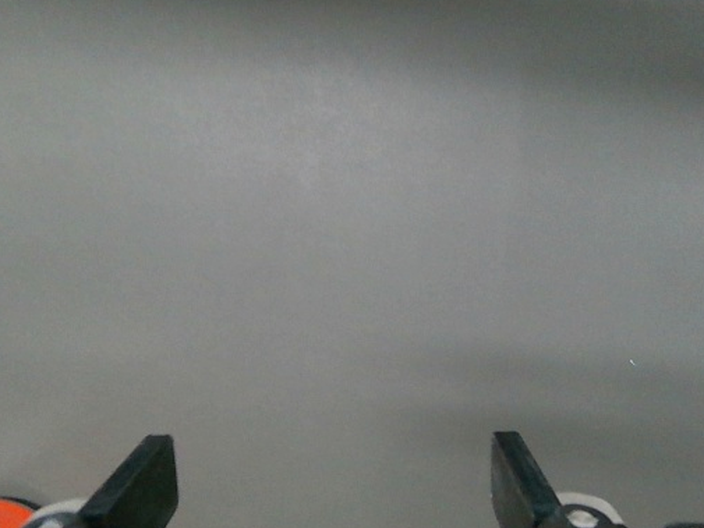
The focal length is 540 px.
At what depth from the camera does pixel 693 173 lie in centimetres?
51.8

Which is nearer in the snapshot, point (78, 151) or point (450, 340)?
point (450, 340)

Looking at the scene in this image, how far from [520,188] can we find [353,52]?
8.68 inches

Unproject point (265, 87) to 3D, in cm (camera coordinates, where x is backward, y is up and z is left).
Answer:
(-56.6, 18.5, 9.0)

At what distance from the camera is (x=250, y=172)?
575 millimetres

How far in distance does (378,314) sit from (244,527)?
28.8 cm

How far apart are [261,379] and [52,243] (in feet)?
0.919

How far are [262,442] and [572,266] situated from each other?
0.379 m

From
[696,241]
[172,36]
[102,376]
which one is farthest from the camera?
[102,376]

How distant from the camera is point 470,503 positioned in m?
0.571

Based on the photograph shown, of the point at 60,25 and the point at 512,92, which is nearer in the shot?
the point at 512,92

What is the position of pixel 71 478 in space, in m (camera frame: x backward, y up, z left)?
(-0.632, -0.249, 0.324)

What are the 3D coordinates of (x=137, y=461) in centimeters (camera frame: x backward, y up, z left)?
(-13.5, -4.9, 5.3)

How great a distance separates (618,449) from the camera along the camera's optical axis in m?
0.546

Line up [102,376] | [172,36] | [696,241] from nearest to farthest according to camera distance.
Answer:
[696,241] → [172,36] → [102,376]

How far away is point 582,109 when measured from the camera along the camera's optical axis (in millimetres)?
528

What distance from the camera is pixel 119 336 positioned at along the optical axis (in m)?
0.609

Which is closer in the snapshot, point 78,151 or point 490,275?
point 490,275

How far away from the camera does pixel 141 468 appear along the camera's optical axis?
133mm

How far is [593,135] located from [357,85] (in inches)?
9.53

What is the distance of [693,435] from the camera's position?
536 mm

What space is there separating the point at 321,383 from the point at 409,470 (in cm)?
13.2

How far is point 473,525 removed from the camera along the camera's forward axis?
0.573 metres
